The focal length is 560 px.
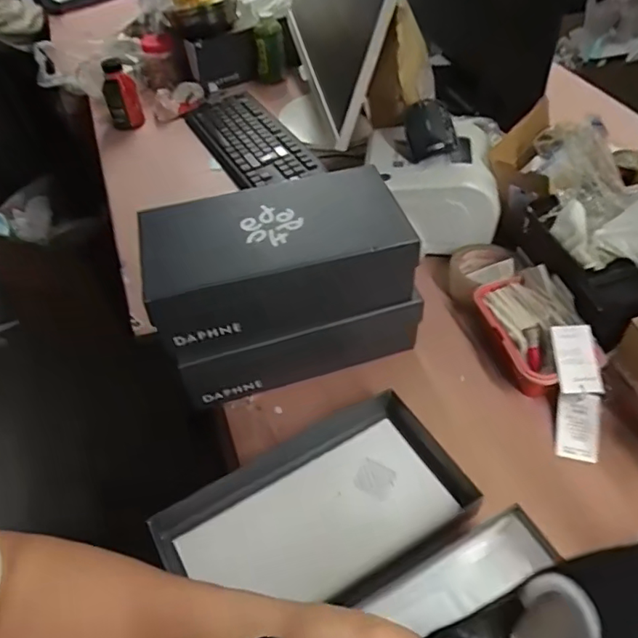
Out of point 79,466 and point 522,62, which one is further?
point 79,466

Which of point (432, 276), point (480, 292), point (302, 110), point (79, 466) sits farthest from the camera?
point (79, 466)

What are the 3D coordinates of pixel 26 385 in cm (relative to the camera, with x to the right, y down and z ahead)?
(-84.1, 19.1, 161.8)

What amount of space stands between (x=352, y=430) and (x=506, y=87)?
60.6 cm

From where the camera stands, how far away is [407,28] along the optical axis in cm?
78.7

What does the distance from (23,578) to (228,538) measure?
255 mm

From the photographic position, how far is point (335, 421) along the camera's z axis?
66.2 centimetres

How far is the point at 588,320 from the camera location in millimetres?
645

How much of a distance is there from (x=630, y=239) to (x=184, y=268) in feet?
1.605

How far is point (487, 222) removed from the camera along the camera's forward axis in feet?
2.653

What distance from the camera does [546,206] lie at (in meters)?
0.776

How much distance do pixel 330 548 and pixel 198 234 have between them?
1.198ft

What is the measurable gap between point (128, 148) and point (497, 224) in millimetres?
811

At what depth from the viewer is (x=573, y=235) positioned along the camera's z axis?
0.671 m

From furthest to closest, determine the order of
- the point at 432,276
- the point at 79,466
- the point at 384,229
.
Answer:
the point at 79,466 → the point at 432,276 → the point at 384,229

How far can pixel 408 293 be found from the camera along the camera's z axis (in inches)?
26.05

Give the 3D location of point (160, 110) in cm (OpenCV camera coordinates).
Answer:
(-32.7, -43.0, 115.9)

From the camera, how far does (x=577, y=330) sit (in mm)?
651

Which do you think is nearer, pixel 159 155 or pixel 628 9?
pixel 159 155

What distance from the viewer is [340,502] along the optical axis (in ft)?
1.973

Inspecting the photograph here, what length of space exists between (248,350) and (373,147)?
15.81 inches

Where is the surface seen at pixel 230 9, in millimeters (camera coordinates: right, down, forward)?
(-197, -689, 1254)

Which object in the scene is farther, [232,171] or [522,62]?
[232,171]
